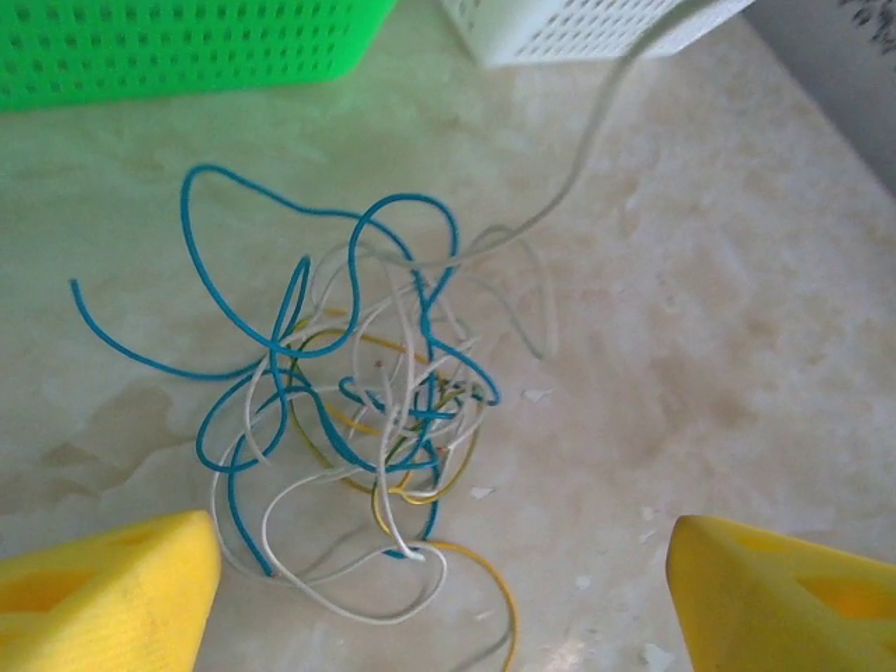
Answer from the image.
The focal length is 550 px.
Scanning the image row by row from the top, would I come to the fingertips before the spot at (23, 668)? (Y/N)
Y
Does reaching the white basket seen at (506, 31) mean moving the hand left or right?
right
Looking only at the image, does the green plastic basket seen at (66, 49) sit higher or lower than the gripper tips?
higher
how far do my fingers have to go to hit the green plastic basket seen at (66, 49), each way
12.4 cm left, then 7.9 cm up, then 13.2 cm forward
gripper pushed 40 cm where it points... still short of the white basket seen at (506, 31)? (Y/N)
N
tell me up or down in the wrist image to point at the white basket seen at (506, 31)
up
